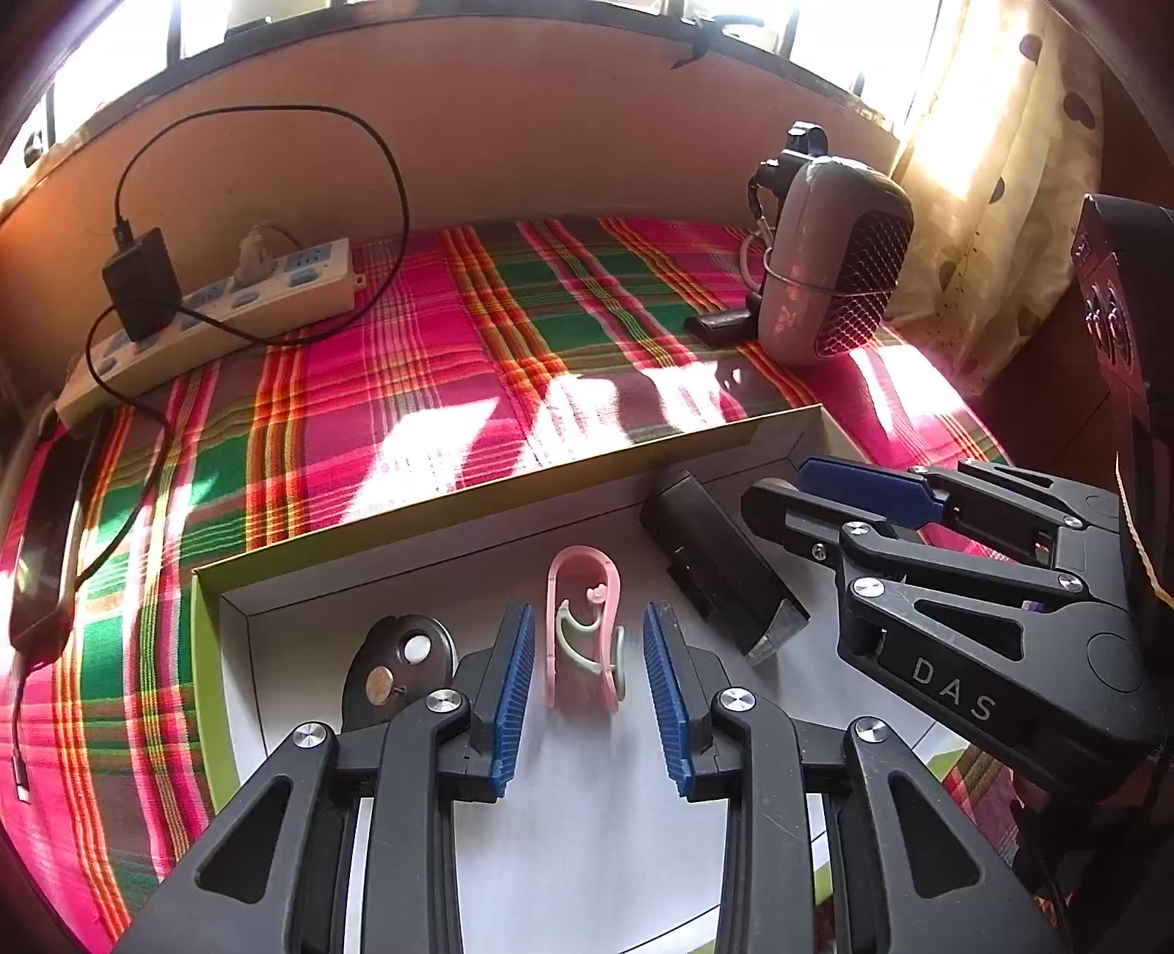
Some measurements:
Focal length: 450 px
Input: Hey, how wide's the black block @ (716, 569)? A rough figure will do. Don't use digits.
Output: twenty-seven millimetres
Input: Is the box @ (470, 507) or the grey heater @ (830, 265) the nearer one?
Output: the box
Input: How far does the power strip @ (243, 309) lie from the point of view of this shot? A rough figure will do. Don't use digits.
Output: one hundred ninety-five millimetres
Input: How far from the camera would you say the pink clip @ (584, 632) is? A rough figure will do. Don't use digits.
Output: one hundred twenty-six millimetres
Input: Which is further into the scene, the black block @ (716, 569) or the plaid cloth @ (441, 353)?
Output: the plaid cloth
